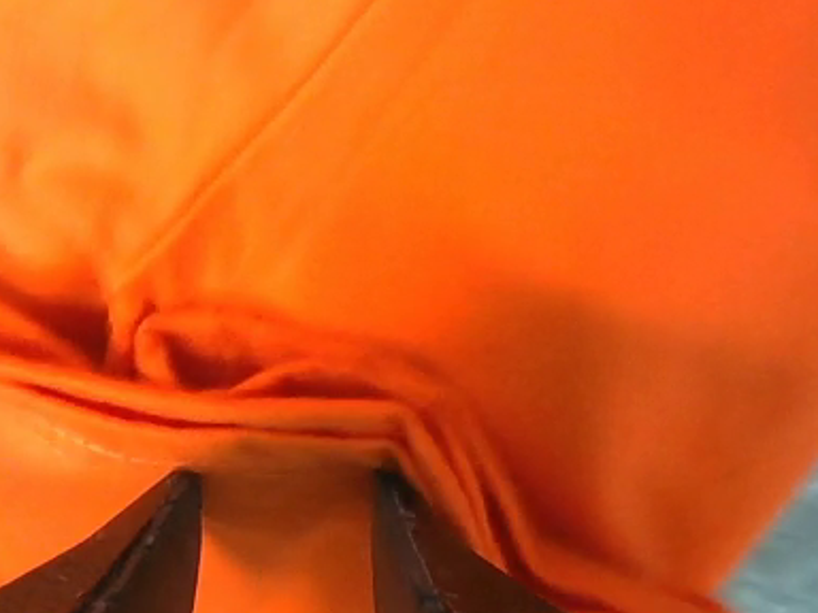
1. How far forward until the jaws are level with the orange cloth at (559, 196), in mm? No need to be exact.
approximately 16mm
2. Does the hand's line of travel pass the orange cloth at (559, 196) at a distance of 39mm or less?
nope
